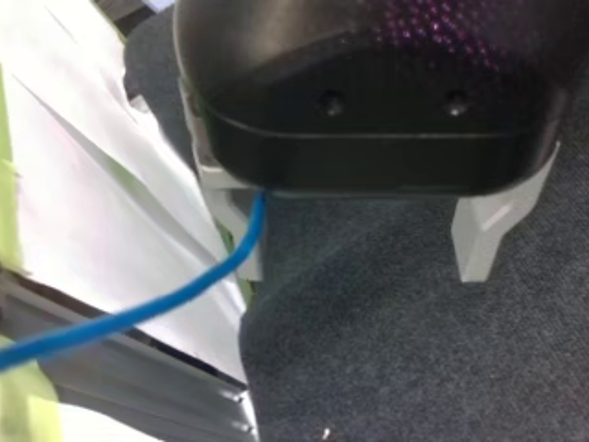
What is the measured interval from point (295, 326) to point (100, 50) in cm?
48.5

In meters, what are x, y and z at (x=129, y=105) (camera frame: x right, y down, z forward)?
(-0.234, -0.163, 0.816)

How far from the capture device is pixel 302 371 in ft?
1.81

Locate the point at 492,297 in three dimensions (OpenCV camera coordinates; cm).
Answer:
(18.4, 7.1, 51.0)

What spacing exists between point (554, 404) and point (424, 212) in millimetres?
228

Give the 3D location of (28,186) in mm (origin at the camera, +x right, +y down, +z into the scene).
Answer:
(-175, -22, 380)

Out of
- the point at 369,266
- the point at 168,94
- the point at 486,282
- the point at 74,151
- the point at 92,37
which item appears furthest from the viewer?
the point at 168,94

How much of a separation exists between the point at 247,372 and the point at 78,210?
0.24 m

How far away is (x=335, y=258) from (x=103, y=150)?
26.4 centimetres

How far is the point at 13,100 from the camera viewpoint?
432mm

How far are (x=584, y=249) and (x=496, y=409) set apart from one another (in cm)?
16.7

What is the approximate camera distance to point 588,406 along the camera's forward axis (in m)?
0.44

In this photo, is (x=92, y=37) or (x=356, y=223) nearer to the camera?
(x=356, y=223)

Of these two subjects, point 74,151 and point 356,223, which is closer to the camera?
point 74,151

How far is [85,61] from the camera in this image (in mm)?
704

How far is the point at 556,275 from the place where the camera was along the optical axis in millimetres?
497

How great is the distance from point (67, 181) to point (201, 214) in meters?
0.33

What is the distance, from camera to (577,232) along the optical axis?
0.51 m

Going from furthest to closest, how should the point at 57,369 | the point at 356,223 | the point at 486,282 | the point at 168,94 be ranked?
the point at 168,94
the point at 356,223
the point at 486,282
the point at 57,369

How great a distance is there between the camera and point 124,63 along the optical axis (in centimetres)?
87.8

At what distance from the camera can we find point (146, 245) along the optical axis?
51.4 centimetres

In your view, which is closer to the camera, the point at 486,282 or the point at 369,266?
the point at 486,282

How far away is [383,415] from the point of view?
0.50 metres
